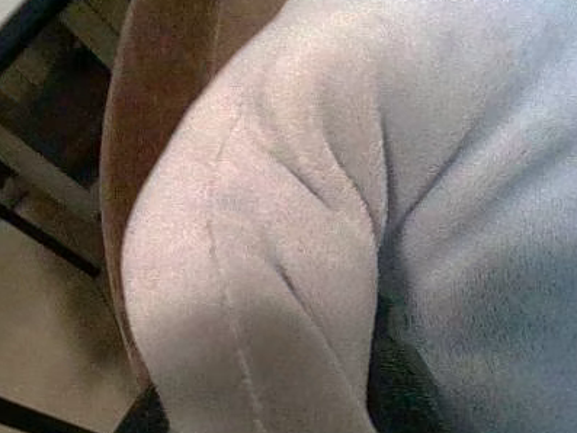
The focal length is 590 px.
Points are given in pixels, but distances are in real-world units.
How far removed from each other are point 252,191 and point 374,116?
0.086ft

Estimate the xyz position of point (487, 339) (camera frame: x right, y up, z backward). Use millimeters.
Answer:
(30, -19, -91)

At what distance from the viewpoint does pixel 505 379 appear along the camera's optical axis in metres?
0.088

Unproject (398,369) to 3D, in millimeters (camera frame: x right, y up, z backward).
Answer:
(13, -18, -70)

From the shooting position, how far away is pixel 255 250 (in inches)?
2.50

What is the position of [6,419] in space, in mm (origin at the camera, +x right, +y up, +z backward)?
(-355, -255, -700)

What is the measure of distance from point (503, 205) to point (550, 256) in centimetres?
1.0

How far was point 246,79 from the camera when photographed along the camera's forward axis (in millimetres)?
80

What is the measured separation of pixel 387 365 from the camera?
0.070 metres

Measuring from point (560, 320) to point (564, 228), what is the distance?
0.047 feet

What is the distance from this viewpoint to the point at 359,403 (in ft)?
0.201

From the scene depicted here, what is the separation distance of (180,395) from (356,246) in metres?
0.028

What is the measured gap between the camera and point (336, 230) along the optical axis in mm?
72

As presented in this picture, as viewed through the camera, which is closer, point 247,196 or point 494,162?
point 247,196

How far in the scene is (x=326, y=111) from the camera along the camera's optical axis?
81 mm

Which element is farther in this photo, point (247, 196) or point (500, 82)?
point (500, 82)

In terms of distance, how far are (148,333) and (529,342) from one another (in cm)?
5.8

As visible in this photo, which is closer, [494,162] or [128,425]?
[128,425]

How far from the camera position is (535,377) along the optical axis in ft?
0.289

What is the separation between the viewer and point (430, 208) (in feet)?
0.318

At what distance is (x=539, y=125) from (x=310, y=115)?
41 mm
